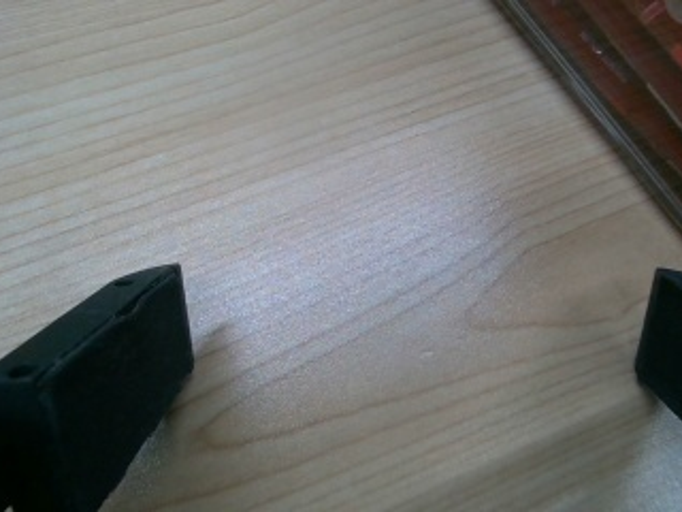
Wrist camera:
Question: Depth estimate for the surface at <212, 254>, please. Use cm. Roughly is fine. Return JSON.
Answer: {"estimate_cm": 11}

Question: Would you say the surface at <28, 165> or the surface at <307, 376> is farther from the camera? Return JSON.
Answer: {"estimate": "surface at <28, 165>"}

Question: Not the pixel distance, the real one: how far is the surface at <418, 161> from the surface at <307, 376>? Use cm. Roughly is fine. Return JSON.
Answer: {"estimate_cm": 6}

Question: depth from camera for the surface at <254, 214>
Use cm. Roughly is fine. Return JSON.
Answer: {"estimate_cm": 11}

Question: How long would a straight line from the surface at <254, 214> to the surface at <642, 272> be? Use cm. Roughly is fine. Return JSON.
Answer: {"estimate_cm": 9}

Question: Determine the additional camera distance of the surface at <126, 84> over the surface at <642, 272>. Use cm. Roughly is fine. Return JSON.
Answer: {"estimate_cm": 3}

Question: What distance is there between the surface at <212, 254> and the surface at <28, 165>? Use cm. Roughly is fine. Return JSON.
Answer: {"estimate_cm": 6}

Question: Distance of the surface at <418, 161> from camera < 5.1 centimetres? Return JSON.
Answer: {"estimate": false}

